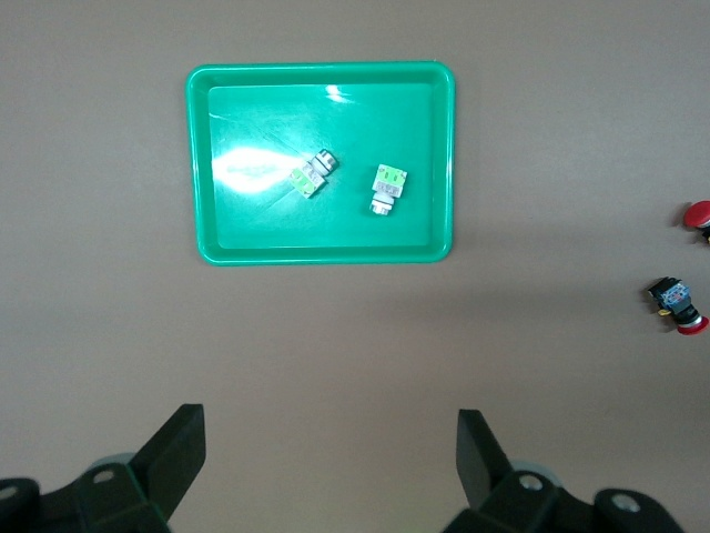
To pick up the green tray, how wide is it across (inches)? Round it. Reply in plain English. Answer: The width of the green tray is 13 in.
